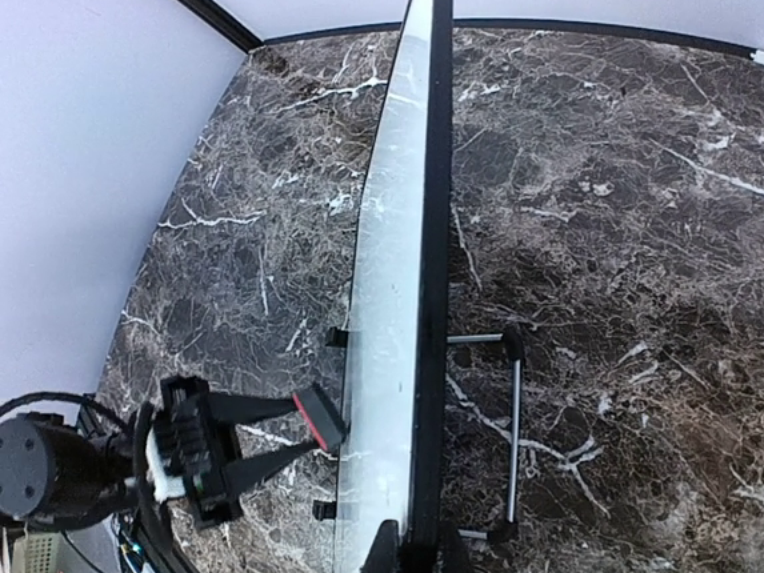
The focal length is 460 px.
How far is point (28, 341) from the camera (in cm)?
57.4
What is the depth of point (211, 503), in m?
0.242
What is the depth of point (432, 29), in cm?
11.1
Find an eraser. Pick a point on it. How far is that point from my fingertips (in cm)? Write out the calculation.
Where the fingertips would meet: pixel (416, 537), depth ≈ 9.4 cm
Eraser: pixel (322, 417), depth ≈ 26.4 cm
Forward = object depth - fingertip depth = 26.4 - 9.4 = 17.0 cm
Right of the fingertips ≈ -5.6 cm
Down from the fingertips ≈ 1.5 cm
Total distance = √(forward² + right² + down²) = √(17.0² + (-5.6)² + 1.5²) = 18.0 cm
